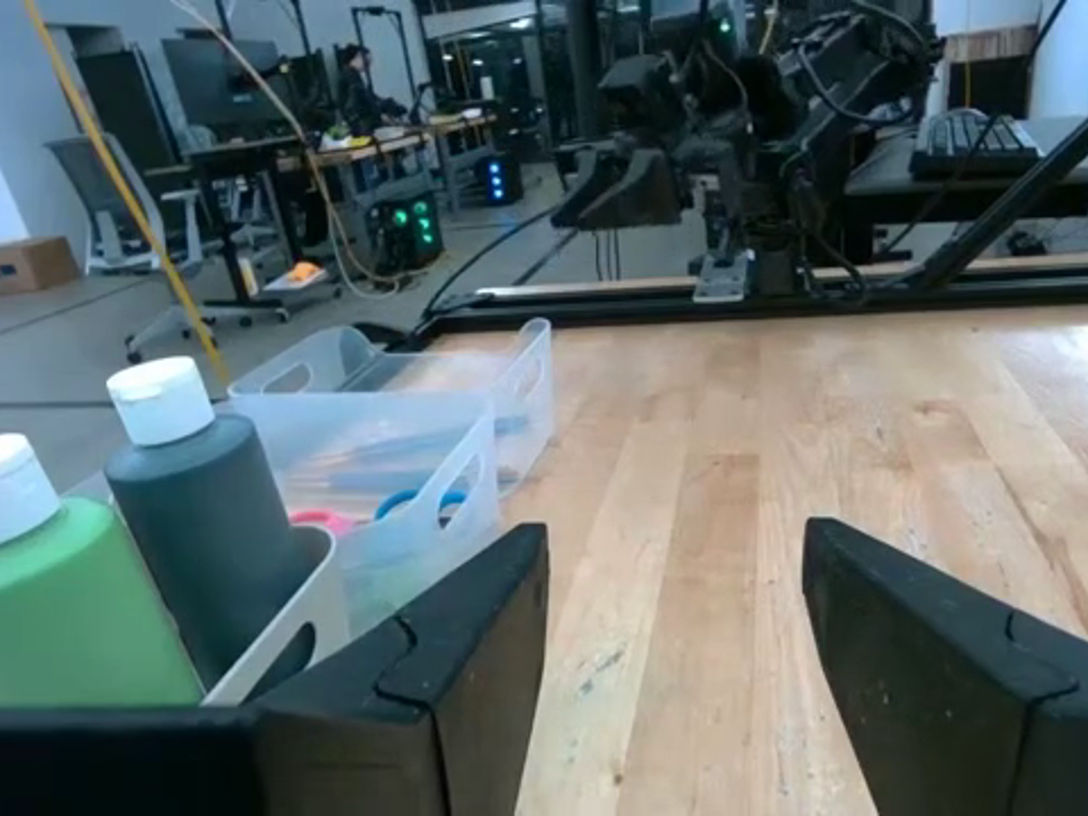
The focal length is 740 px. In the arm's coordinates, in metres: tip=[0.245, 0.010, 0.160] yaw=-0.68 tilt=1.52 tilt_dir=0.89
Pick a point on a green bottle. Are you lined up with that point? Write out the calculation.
Green bottle: pixel (35, 599)
Where the gripper would land if lowered vertically: below the image
Offset right in the image: about -0.165 m
Offset up in the image: about 0.066 m
Image right, in the arm's axes = (cos(yaw), sin(yaw)) = (cos(-0.68), sin(-0.68)) = (0.778, -0.629)
Image up, in the arm's axes = (-sin(yaw), cos(yaw)) = (0.629, 0.778)
Move = offset right * image right + offset up * image up = -0.165 * (0.778, -0.629) + 0.066 * (0.629, 0.778) = (-0.087, 0.155) m
Goal = tip + move = (0.245, 0.010) + (-0.087, 0.155) = (0.158, 0.165) m
Length of the move = sqrt((-0.087)^2 + 0.155^2) = 0.178 m
Lined up (within 0.02 m)? 0.178 >= 0.02, so no
